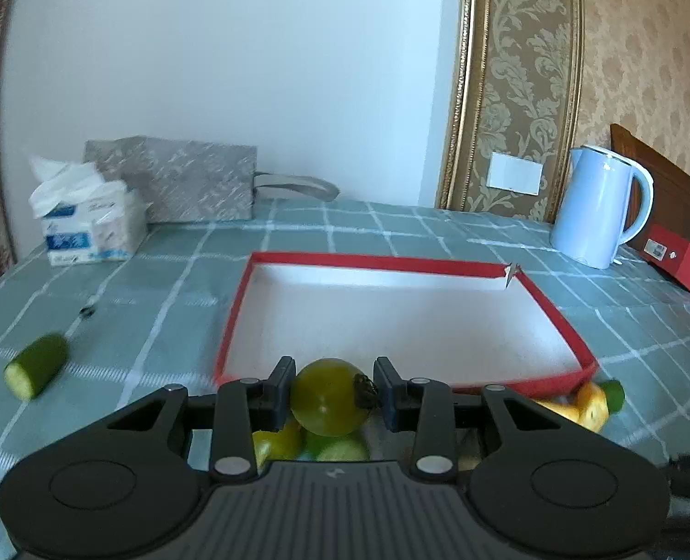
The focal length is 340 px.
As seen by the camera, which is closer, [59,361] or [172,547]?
[172,547]

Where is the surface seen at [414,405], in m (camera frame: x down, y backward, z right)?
(0.038, -0.099, 0.021)

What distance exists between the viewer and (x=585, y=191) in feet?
1.763

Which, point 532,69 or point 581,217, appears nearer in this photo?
point 581,217

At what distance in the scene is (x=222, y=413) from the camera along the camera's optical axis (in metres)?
0.079

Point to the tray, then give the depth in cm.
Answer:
(559,321), 30.7 cm

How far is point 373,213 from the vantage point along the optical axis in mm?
623

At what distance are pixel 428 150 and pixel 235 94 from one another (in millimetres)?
488

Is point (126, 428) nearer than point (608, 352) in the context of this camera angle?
Yes

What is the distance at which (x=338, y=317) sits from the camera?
323mm

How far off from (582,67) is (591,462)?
42.15 inches

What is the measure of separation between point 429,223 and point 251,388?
0.578 metres

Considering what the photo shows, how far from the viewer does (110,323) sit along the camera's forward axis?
0.268 meters

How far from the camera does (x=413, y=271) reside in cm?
39.2

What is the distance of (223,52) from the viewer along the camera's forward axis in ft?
2.065

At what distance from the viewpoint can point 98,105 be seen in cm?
61.2

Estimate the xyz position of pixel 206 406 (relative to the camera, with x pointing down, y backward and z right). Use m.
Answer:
(0.037, -0.091, -0.041)

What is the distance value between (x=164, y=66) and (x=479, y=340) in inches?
33.16

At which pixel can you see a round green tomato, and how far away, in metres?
[326, 397], 0.126 metres
